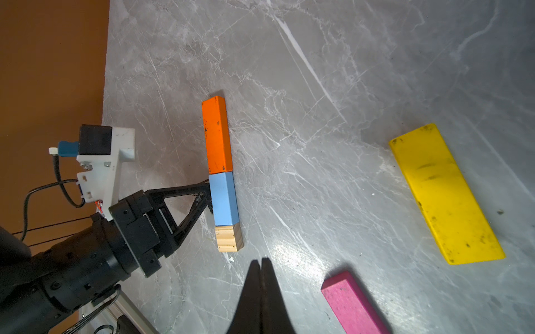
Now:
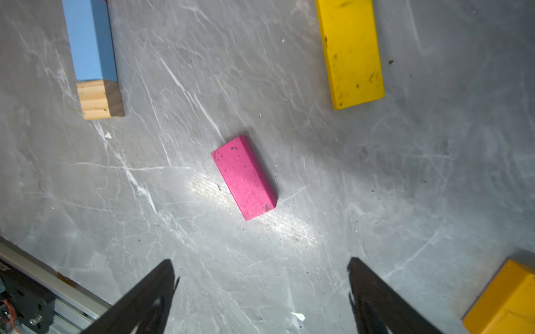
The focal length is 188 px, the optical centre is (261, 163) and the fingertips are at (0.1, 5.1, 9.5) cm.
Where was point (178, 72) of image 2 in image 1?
[284, 216]
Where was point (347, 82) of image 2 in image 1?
[453, 240]
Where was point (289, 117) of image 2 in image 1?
[391, 258]
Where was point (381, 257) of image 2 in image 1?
out of view
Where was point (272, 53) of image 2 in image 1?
[364, 203]
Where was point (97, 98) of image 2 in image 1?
[228, 238]
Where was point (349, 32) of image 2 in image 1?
[443, 199]
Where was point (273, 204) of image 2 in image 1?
out of view
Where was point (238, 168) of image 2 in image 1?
[349, 308]
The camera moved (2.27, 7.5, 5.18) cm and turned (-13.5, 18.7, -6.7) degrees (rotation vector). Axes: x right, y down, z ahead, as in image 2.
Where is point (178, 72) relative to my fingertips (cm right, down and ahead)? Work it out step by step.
Match in image 1: (284, 216)
Lens distortion: small, but non-square pixels can throw off triangulation
Depth ~ 15.8 cm
Right of the camera ~ -7.0 cm
Down from the camera ~ -7.2 cm
From the fingertips = (right, down, depth) - fingertips = (-7.0, -7.2, 15.8) - (0.1, 5.1, 9.5) = (-7.1, -12.3, 6.3) cm
Would the fingertips close on that exact spot? no
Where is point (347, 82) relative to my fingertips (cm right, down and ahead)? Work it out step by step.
Match in image 1: (453, 240)
Lens distortion: small, but non-square pixels can throw off triangulation
Depth ~ 12.0 cm
Right of the camera ~ 5.5 cm
Down from the camera ~ -4.8 cm
From the fingertips = (right, down, depth) - fingertips = (5.5, -4.8, 12.0) - (0.1, 5.1, 9.5) = (5.4, -9.9, 2.5) cm
Would the fingertips close on that exact spot? no
